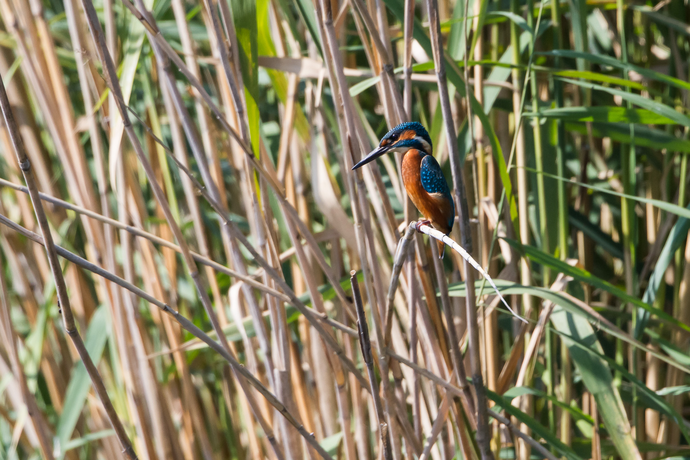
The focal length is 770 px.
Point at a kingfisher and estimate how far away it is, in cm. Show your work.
Position in the image: (419, 175)
Edges: (394, 128), (450, 232)
Apparent span = sqrt((450 - 394)^2 + (232 - 128)^2) = 118 px
True span ≈ 10.2 cm
Depth = focal length * true span / apparent span = 770 * 10.2 / 118 = 66.6 cm
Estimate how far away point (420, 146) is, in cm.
67.4
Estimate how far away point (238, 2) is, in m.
0.69
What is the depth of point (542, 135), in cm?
89.6
